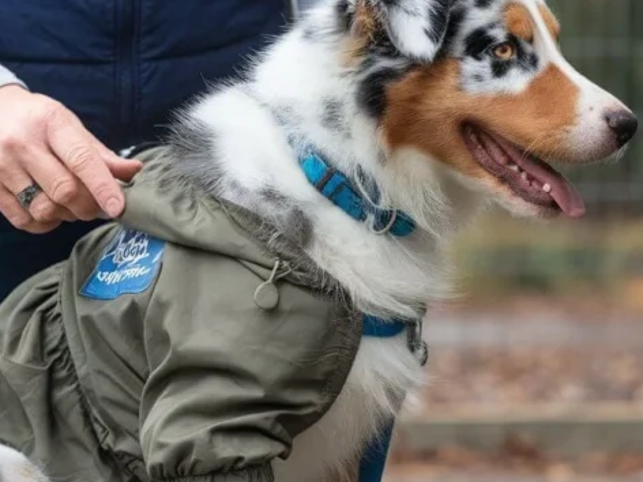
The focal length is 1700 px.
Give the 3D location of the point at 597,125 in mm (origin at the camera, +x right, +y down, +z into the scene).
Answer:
(489, -204, 3046)

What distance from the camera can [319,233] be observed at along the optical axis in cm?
291

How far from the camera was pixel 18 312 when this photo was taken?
3055 mm

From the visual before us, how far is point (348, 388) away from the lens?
2925mm

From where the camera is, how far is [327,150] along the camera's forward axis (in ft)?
9.79

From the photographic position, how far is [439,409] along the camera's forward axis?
8818 mm

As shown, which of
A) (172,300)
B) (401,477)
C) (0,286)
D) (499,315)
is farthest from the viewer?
(499,315)

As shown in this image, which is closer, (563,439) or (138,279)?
(138,279)

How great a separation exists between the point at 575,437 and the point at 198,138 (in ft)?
18.4

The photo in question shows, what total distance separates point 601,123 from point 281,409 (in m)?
0.80

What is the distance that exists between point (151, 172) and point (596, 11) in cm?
653

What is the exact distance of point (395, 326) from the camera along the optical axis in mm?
2980

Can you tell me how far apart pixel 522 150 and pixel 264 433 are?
723 mm

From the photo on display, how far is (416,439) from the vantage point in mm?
8295

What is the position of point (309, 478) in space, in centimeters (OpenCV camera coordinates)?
(-2, 43, 310)

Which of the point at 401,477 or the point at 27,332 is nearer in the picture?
the point at 27,332

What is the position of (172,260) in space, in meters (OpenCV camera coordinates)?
(-0.25, 0.03, 2.85)

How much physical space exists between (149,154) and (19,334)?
406 mm

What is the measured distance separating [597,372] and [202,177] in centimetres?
764

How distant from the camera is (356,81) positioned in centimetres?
299

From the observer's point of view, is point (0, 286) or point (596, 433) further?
point (596, 433)

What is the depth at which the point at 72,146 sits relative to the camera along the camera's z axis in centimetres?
280

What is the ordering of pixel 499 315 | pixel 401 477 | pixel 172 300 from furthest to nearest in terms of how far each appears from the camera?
pixel 499 315, pixel 401 477, pixel 172 300
